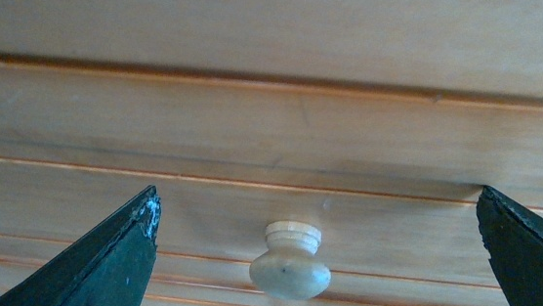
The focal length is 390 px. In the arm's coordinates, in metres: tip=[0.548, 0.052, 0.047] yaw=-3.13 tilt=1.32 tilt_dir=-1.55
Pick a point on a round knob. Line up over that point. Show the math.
Round knob: pixel (287, 273)
Spot straight below the gripper: (311, 193)
Gap right in the image ≈ -0.006 m
Gap up in the image ≈ -0.010 m
Image right, in the arm's axes = (cos(yaw), sin(yaw)) = (cos(-3.13), sin(-3.13)) = (-1.000, -0.012)
Image up, in the arm's axes = (-sin(yaw), cos(yaw)) = (0.012, -1.000)
Move = gap right × image right + gap up × image up = -0.006 × (-1.000, -0.012) + (-0.010) × (0.012, -1.000) = (0.006, 0.010) m
New position = tip + move = (0.548, 0.052) + (0.006, 0.010) = (0.554, 0.062) m
Length of the move = √(0.006² + 0.010²) = 0.012 m
Lined up before moving (within 0.02 m)? 0.012 < 0.02, so yes
